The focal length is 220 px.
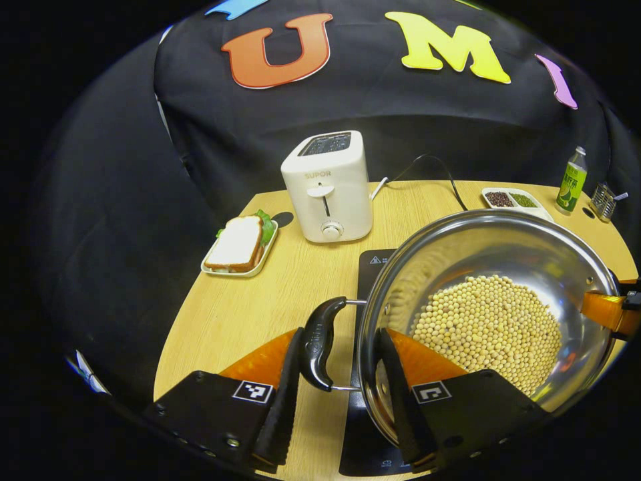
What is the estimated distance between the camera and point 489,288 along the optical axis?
0.561 feet

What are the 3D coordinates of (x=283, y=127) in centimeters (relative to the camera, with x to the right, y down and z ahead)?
(-10.7, -33.4, 48.3)

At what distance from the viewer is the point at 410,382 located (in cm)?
6.8

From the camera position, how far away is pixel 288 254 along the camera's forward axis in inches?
14.56

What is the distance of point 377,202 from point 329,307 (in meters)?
0.348

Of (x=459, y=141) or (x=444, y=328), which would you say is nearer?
(x=444, y=328)

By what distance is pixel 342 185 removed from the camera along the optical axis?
0.279m

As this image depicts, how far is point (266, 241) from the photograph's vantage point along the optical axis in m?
0.380

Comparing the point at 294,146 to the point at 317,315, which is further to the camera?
the point at 294,146

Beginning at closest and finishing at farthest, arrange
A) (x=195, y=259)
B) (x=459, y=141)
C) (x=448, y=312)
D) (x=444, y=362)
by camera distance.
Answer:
(x=444, y=362) → (x=448, y=312) → (x=459, y=141) → (x=195, y=259)

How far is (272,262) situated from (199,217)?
448mm

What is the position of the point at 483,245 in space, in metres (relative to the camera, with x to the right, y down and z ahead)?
(0.164, 0.005, 0.171)

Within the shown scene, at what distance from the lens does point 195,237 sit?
63.6cm

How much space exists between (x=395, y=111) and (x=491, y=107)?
28.8cm

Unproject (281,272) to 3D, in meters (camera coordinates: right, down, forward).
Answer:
(-0.064, 0.058, 0.340)

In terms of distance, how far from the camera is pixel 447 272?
0.188 m

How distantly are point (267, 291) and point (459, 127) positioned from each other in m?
0.619

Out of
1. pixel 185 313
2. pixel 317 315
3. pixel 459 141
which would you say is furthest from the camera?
pixel 459 141

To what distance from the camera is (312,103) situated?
1.418 feet

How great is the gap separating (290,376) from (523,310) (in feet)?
0.764

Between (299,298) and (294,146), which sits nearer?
(299,298)

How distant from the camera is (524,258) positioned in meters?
0.155

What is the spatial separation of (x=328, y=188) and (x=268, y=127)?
14.46 inches
